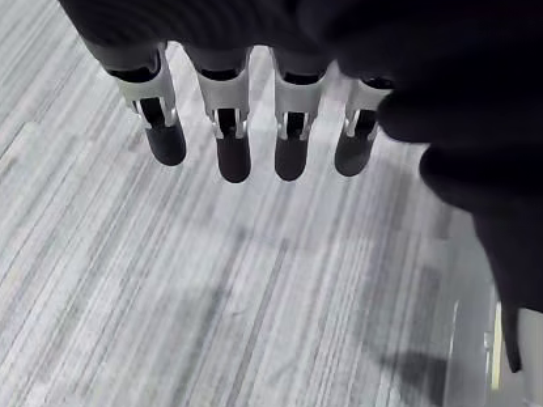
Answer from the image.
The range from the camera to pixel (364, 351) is 534 mm.
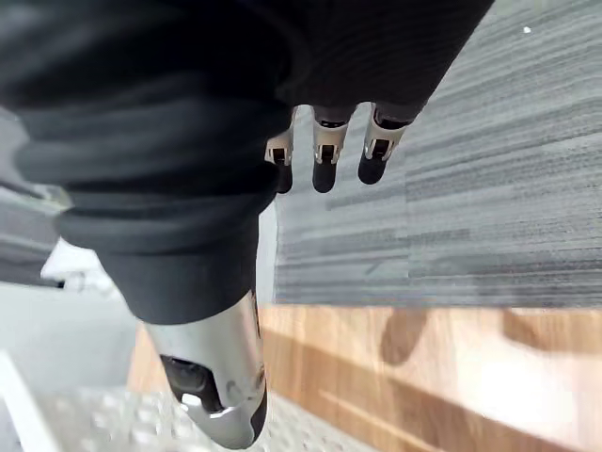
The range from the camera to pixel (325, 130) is 141 mm.
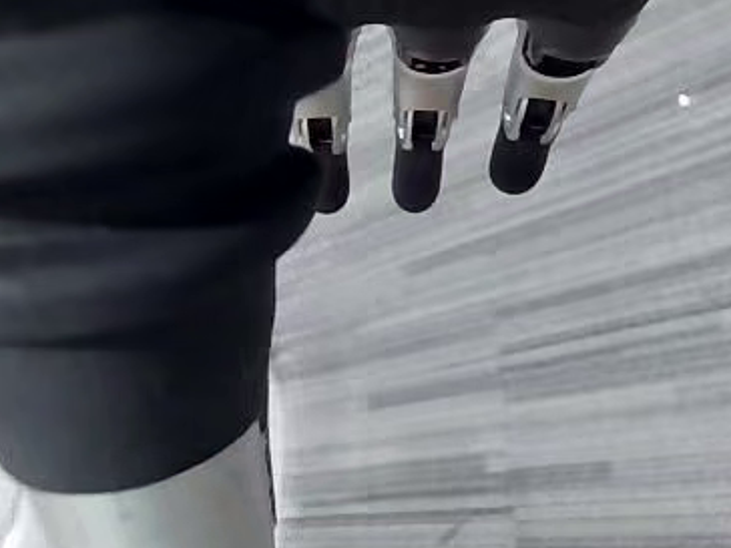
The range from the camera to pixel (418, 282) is 909 mm.
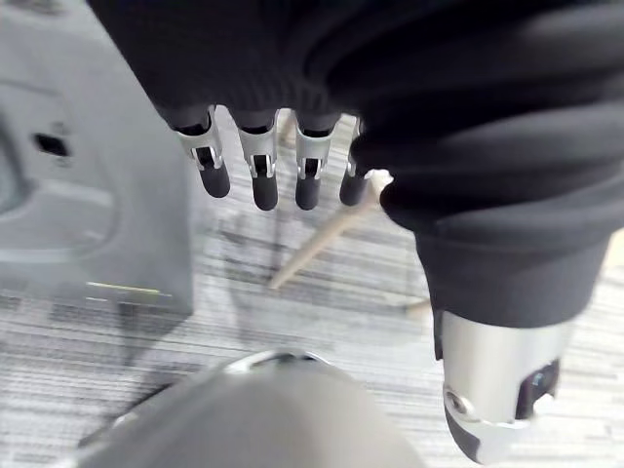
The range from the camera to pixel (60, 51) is 126 mm.
